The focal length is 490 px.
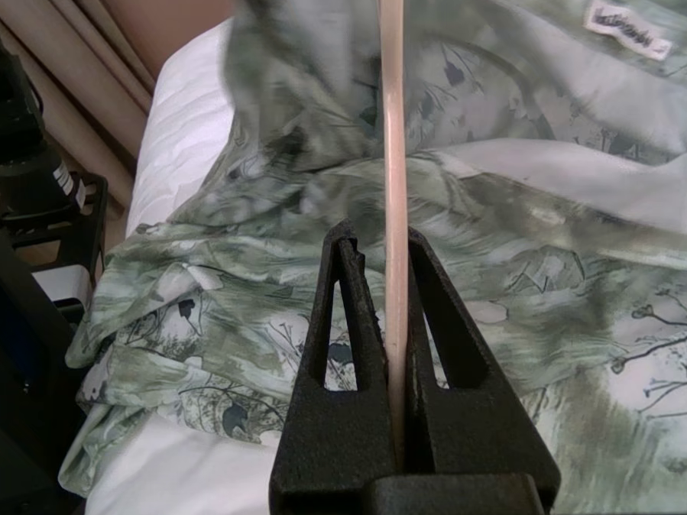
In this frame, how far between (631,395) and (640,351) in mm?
25

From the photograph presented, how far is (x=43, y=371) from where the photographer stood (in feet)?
1.44

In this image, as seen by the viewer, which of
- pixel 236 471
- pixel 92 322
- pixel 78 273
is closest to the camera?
pixel 236 471

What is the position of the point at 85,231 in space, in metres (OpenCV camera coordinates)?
(-0.348, -0.036, 0.645)

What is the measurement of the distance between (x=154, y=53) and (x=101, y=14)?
0.18 metres

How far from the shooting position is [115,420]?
37.1cm

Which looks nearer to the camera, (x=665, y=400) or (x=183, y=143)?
(x=665, y=400)

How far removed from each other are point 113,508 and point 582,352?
1.069ft

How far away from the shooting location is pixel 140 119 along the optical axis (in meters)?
1.64

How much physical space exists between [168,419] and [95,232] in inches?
14.91

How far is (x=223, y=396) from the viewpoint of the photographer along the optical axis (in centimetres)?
32.2

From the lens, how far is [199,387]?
331 millimetres

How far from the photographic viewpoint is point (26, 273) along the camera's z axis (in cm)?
42.2

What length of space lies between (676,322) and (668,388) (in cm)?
3.7

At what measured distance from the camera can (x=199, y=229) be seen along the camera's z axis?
0.40 meters

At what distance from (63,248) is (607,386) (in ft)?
2.04

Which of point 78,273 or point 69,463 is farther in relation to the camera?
point 78,273

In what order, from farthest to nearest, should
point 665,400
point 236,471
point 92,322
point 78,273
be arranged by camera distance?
point 78,273 → point 92,322 → point 236,471 → point 665,400

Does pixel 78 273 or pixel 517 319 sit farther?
pixel 78 273

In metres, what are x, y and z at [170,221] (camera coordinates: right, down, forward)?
(-0.167, -0.034, 0.464)

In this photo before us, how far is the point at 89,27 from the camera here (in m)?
1.44

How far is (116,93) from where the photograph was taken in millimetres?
1566

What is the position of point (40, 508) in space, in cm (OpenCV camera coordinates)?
(-24.9, 20.7, 39.0)
